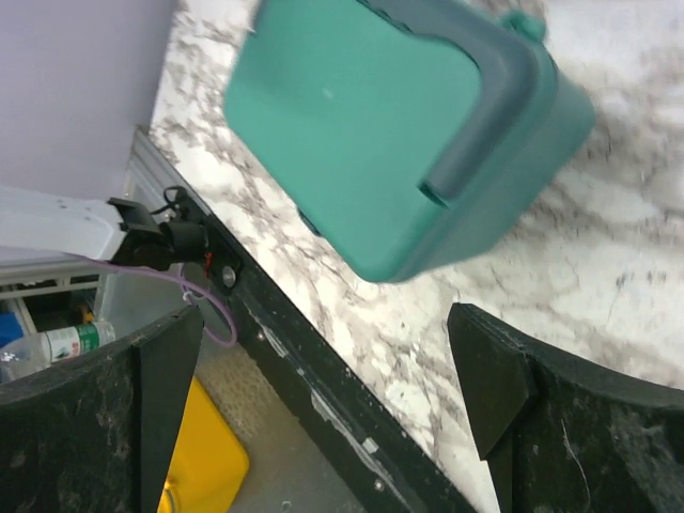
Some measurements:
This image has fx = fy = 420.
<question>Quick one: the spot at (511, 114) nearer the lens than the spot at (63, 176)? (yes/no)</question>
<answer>Yes.</answer>
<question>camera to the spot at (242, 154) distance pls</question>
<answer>23 inches.</answer>
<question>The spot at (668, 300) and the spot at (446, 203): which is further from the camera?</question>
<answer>The spot at (668, 300).</answer>
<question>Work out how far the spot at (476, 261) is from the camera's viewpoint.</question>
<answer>15 inches.</answer>
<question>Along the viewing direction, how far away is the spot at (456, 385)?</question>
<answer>15 inches.</answer>
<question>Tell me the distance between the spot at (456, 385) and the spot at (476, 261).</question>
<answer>5 inches.</answer>
